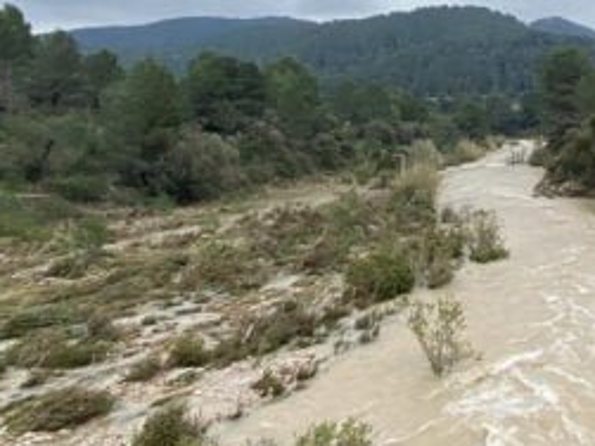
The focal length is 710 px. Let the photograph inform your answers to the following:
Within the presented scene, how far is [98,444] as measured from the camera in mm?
8732

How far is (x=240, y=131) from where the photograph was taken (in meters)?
47.3

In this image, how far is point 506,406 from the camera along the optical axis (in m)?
7.91

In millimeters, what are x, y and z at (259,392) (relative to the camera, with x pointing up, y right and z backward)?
(-2049, -324, -9609)

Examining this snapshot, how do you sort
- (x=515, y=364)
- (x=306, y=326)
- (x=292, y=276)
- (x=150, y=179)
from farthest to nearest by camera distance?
(x=150, y=179) > (x=292, y=276) > (x=306, y=326) > (x=515, y=364)

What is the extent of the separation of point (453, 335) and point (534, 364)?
130 centimetres

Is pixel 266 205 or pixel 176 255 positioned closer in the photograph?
pixel 176 255

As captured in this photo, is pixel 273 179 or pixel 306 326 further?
pixel 273 179

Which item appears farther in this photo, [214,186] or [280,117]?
[280,117]

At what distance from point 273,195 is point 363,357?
28.8m

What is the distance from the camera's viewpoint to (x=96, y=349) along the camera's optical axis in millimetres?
12401

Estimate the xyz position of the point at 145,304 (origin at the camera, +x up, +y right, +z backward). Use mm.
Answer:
(-1510, -2692, -15718)

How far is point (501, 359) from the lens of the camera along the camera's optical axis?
9.48 meters

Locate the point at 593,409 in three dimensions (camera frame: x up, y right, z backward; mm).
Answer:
(-2086, 3261, -7586)

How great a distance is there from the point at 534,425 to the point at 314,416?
2580mm

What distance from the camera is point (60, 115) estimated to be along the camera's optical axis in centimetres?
4515

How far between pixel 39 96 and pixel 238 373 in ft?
137

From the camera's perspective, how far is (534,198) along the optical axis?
93.0 feet

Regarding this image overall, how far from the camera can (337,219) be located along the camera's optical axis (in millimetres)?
23425

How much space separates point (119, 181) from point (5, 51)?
1723cm

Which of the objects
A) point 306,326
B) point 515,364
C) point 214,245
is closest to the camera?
point 515,364

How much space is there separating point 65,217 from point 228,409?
23861mm

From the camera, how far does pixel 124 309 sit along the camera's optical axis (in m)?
15.3
